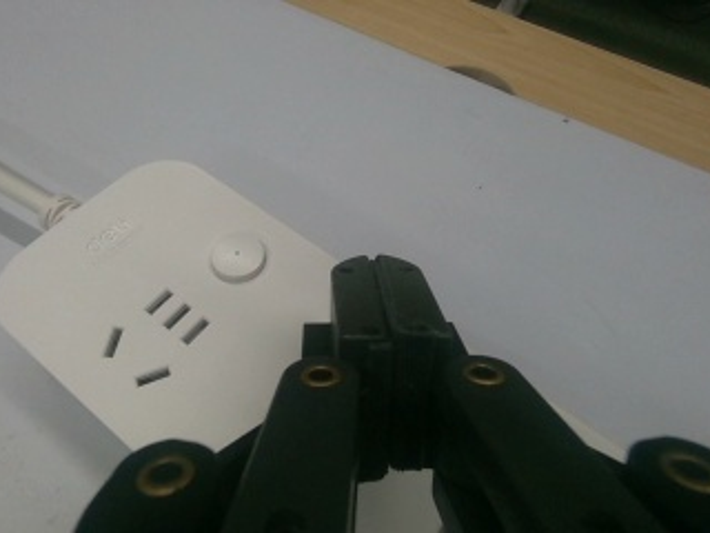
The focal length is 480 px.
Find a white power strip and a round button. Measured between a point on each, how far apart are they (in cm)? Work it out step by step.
White power strip: pixel (165, 323), depth ≈ 11.8 cm
Round button: pixel (238, 258), depth ≈ 12.7 cm
Gap across the image ≈ 2.3 cm
Depth gap = 12.7 - 11.8 = 0.9 cm
Total distance = sqrt(gap across the image^2 + depth gap^2) = sqrt(2.3^2 + 0.9^2) = 2.5 cm
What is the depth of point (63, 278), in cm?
12.2
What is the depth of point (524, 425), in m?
0.060
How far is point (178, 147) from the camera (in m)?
0.191
